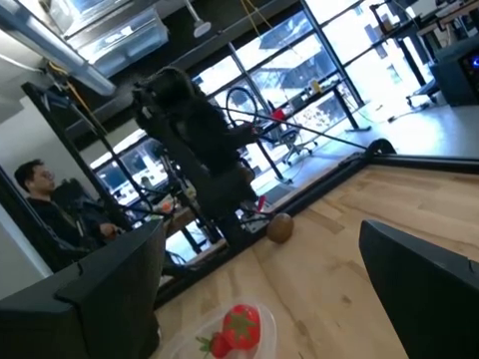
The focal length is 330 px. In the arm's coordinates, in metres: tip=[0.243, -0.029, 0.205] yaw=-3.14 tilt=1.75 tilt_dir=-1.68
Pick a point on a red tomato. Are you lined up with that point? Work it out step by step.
Red tomato: at (240, 322)
Going straight down, the gripper lands: below the image
Offset right in the image ~ -0.119 m
Offset up in the image ~ 0.272 m
Image right, in the arm's axes = (cos(yaw), sin(yaw)) = (cos(-3.14), sin(-3.14)) = (-1.000, -0.002)
Image up, in the arm's axes = (-sin(yaw), cos(yaw)) = (0.002, -1.000)
Move = offset right * image right + offset up * image up = -0.119 * (-1.000, -0.002) + 0.272 * (0.002, -1.000) = (0.120, -0.272) m
New position = tip + move = (0.243, -0.029) + (0.120, -0.272) = (0.363, -0.301) m
Length of the move = sqrt(0.120**2 + (-0.272)**2) = 0.297 m
Lined up (within 0.02 m)? 0.297 >= 0.02, so no
